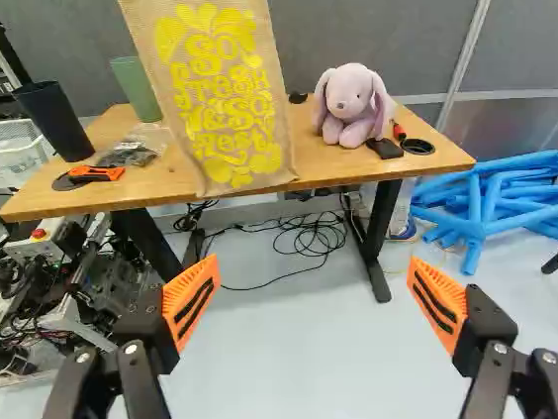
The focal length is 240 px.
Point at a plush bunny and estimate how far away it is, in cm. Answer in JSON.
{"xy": [351, 106], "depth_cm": 56.0}
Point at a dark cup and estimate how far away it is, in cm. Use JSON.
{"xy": [54, 123], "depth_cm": 51.0}
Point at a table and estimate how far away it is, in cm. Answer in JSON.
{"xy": [349, 170], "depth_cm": 55.4}
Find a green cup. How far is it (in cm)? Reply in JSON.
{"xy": [138, 87], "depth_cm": 68.0}
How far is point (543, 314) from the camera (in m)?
1.01
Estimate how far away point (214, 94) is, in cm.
38.4
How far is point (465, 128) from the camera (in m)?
1.33
